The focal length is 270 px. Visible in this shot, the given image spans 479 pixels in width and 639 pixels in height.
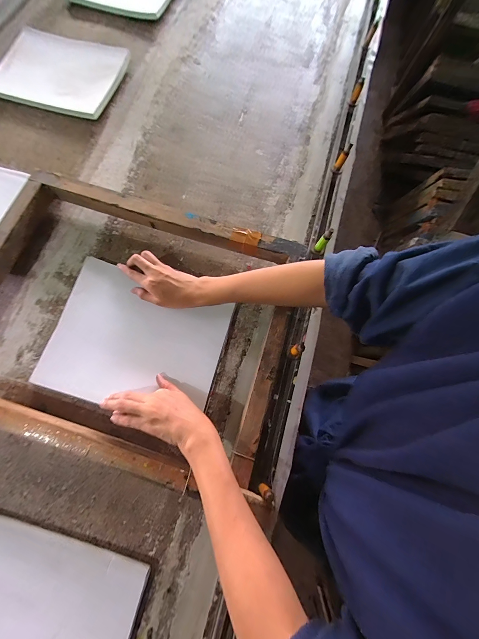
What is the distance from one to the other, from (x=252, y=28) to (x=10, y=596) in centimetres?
119.5

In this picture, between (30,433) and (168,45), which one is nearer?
(30,433)

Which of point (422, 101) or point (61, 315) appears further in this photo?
point (422, 101)

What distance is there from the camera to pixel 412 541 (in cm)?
16.9

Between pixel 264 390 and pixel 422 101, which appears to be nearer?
pixel 264 390

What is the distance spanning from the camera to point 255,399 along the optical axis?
0.386 meters

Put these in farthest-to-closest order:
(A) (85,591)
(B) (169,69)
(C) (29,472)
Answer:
1. (B) (169,69)
2. (C) (29,472)
3. (A) (85,591)

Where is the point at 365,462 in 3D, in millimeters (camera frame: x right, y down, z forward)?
(105, 120, 236)

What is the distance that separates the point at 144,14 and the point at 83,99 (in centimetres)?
29.4

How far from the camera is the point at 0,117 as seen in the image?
1.778 ft

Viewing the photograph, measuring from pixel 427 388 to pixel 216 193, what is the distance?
481 millimetres

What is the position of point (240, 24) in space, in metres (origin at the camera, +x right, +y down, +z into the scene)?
(-0.003, -0.765, 0.675)

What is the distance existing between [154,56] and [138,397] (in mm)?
788

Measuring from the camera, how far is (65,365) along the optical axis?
40.4cm

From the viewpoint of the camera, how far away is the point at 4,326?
1.392 feet

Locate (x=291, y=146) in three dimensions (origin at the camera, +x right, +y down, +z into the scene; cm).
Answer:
(10.8, -37.0, 57.0)

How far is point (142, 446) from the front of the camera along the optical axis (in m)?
0.386

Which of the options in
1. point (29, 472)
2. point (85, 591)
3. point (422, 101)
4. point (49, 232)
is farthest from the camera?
point (422, 101)

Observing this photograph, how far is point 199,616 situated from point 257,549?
18.9 cm

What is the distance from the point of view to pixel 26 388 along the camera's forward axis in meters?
0.403

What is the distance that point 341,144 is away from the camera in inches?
21.06

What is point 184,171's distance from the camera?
0.539 meters

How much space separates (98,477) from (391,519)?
37.7 cm
